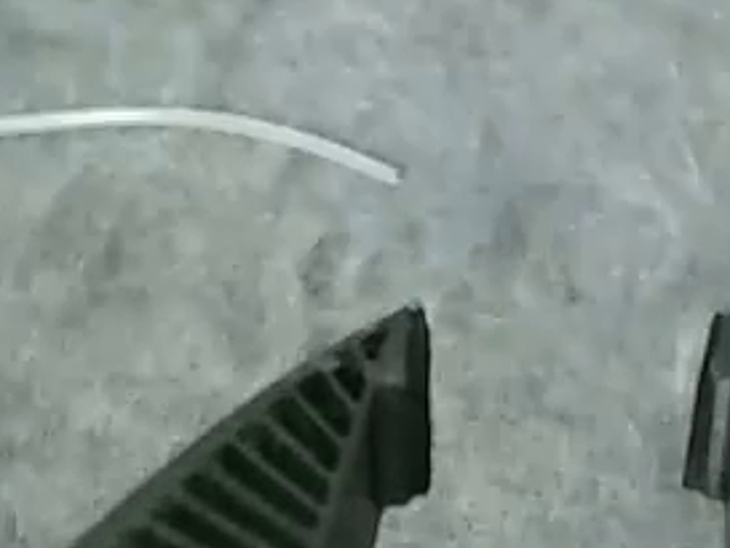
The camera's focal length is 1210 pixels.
From the camera's point of view, is the point at (450, 140) more than 6 inches away? True or false?

true

How far away does the point at (4, 129) sit from the point where this was shot? Answer in a sentence.

The camera is 9.5 inches from the point at (4, 129).

How far away from the viewer does the point at (116, 442) sit? Tell me briefly.

9.1 inches from the camera.

How far is the point at (541, 316) from the point at (193, 209)? Tell me briefly.

Best guess: 2.7 inches.

Estimate depth: the point at (541, 316). Tell me briefly.

9.0 inches, roughly.

From the camera, how far is the point at (629, 378)? Answer in a sentence.

It's roughly 8.9 inches from the lens.

What's the camera's distance to the point at (445, 215)? Tell me briefly.

Somewhere near 9.1 inches.

